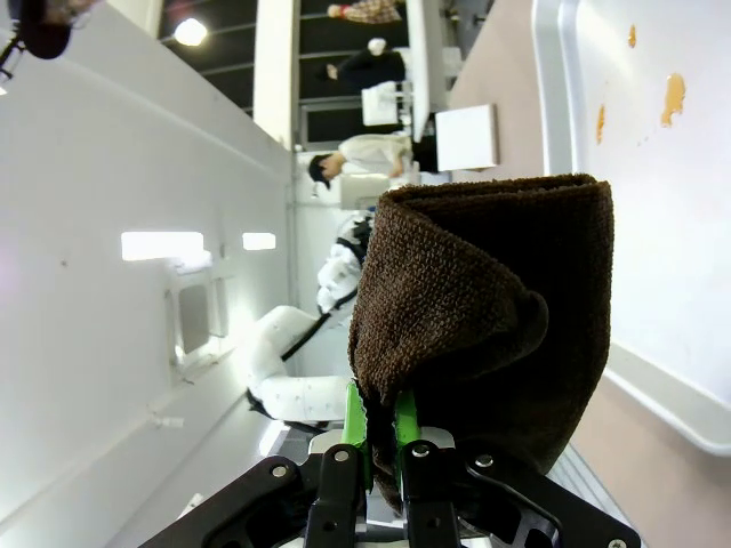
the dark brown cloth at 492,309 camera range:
0.11 m
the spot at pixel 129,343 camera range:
2.28 m
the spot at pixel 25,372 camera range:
1.40 m
